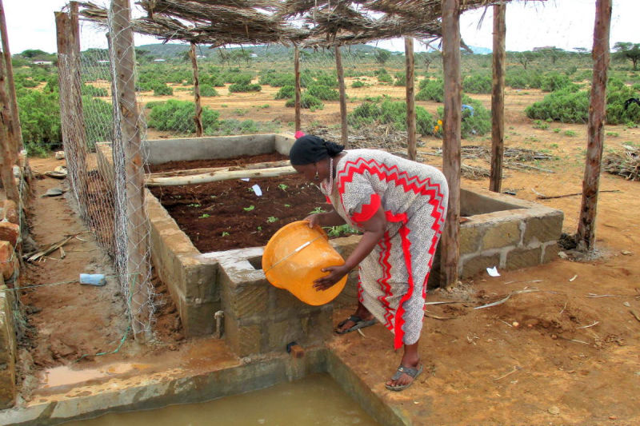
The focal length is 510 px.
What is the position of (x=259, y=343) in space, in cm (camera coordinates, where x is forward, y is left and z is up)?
(329, 39, -83)

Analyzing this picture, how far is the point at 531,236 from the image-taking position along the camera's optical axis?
4.55 m

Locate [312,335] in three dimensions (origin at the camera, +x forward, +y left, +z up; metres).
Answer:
(3.44, 0.05, -0.82)

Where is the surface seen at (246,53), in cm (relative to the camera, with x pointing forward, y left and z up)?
(990, 141, 306)

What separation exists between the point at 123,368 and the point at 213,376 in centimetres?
57

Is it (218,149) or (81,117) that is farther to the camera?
(218,149)

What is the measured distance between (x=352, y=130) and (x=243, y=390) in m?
10.9

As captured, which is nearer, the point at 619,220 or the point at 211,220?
the point at 211,220

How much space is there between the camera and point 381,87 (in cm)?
2706

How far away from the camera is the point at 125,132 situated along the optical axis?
10.4 ft

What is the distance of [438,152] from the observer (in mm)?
11516

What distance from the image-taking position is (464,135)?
13656 mm

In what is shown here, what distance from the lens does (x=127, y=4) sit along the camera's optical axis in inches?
118

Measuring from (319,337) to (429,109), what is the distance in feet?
53.1

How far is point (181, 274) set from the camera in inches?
139

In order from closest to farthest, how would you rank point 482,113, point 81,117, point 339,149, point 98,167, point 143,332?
point 339,149 → point 143,332 → point 81,117 → point 98,167 → point 482,113

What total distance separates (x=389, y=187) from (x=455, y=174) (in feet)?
4.07

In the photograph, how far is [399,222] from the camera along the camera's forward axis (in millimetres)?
2934

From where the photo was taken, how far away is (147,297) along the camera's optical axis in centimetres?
351

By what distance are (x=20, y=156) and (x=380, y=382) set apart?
23.2 feet

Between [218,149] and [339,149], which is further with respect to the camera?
[218,149]

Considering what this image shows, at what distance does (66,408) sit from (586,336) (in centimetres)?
328

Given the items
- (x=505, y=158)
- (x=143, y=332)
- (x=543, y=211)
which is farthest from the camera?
(x=505, y=158)
